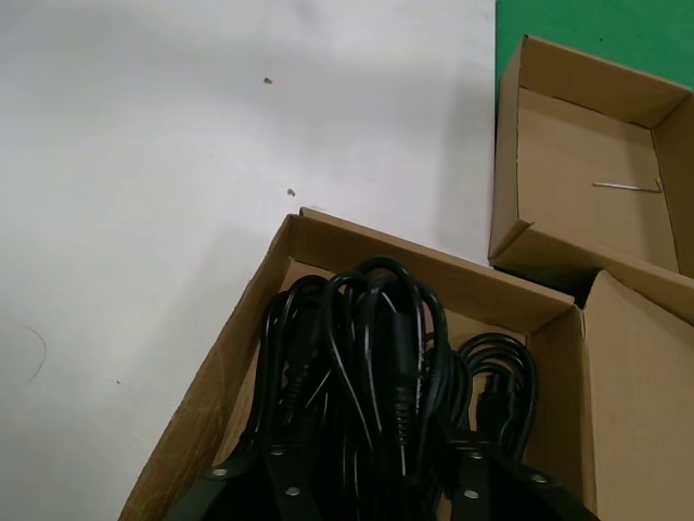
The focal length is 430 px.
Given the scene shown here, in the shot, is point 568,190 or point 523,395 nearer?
point 523,395

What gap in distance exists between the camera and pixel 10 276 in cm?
25.8

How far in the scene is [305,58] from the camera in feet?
1.35

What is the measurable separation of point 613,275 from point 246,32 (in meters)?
0.39

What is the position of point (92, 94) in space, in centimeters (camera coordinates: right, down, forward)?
(-20.7, -13.6, 34.0)

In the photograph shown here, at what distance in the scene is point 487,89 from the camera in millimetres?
436

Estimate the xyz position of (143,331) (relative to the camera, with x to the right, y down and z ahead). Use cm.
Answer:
(-12.5, 4.1, 25.6)

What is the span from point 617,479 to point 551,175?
26.5cm

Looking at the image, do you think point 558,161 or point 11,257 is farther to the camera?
point 558,161

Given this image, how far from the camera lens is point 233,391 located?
22.9 cm

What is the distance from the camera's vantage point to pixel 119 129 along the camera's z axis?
1.074ft

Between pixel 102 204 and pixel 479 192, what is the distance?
292 mm

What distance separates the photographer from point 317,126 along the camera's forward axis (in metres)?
0.37

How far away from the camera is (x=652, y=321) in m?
0.29

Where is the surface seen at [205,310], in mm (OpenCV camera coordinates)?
(-91, 30, 270)

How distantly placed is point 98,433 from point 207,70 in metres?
0.30

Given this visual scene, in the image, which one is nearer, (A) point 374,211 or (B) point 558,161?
(A) point 374,211

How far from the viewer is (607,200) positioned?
0.39 m

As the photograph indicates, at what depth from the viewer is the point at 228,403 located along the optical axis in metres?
0.22

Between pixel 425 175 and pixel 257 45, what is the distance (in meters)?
0.21

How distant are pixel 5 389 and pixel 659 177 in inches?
21.73

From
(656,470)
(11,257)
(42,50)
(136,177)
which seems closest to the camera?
(656,470)

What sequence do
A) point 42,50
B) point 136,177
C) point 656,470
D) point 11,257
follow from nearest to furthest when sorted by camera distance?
point 656,470 < point 11,257 < point 136,177 < point 42,50
